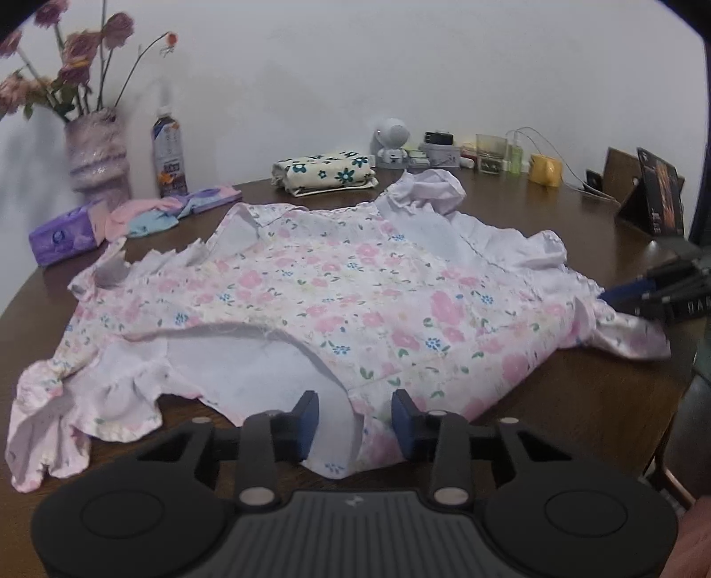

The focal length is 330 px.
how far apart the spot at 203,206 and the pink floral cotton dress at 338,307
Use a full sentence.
The Euclidean distance from the spot at 203,206 to the pink floral cotton dress at 338,307 measures 40.4 centimeters.
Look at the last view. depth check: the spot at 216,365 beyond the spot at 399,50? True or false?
false
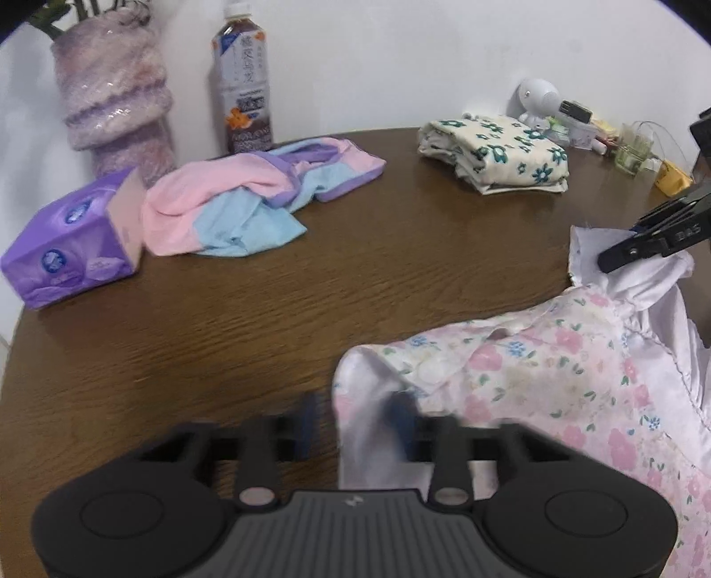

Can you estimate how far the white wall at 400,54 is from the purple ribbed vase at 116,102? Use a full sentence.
The Euclidean distance from the purple ribbed vase at 116,102 to the white wall at 400,54 measures 39.7 centimeters.
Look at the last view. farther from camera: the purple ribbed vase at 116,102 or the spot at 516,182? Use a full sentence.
Depth comparison of the purple ribbed vase at 116,102 and the spot at 516,182: the farther is the spot at 516,182.
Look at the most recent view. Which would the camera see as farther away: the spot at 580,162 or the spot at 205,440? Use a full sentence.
Of the spot at 580,162 and the spot at 205,440, the one sitting further away is the spot at 580,162.
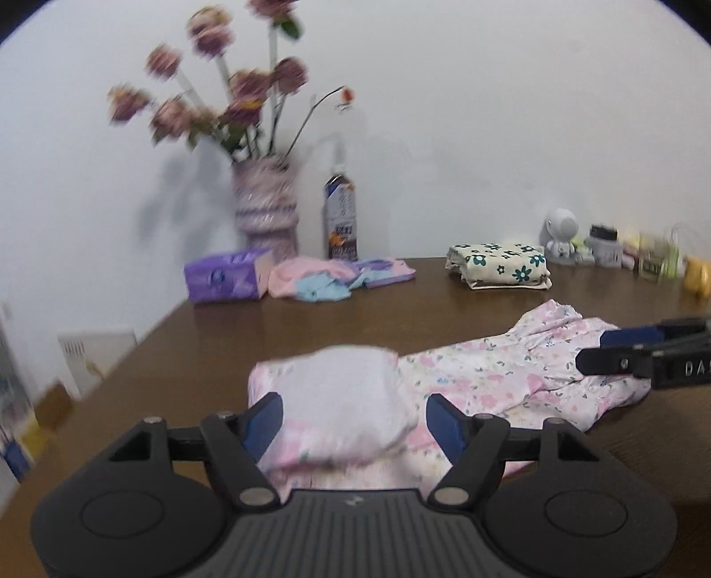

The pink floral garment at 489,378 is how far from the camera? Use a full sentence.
The pink floral garment at 489,378 appears at a camera distance of 28.0 centimeters.
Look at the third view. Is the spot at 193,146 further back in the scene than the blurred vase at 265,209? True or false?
false
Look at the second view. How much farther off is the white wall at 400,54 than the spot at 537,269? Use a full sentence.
Taking the spot at 537,269 as the reference, the white wall at 400,54 is farther away by 12.6 centimeters.
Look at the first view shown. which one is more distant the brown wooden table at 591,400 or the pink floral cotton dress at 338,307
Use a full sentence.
As for the brown wooden table at 591,400 and the pink floral cotton dress at 338,307, the farther away is the pink floral cotton dress.
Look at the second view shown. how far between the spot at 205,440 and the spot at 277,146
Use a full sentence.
The spot at 205,440 and the spot at 277,146 are 43.8 centimeters apart.
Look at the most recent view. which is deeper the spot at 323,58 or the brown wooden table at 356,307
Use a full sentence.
Of the spot at 323,58 and the brown wooden table at 356,307, the camera is farther from the spot at 323,58.
